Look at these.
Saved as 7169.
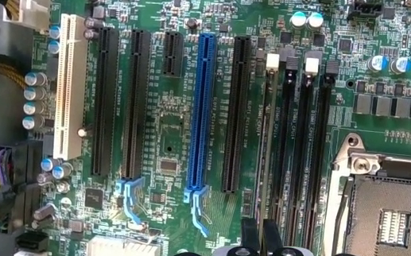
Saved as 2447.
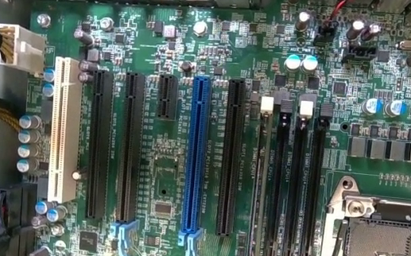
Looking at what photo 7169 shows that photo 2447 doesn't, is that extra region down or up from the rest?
down
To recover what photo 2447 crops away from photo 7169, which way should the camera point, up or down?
down
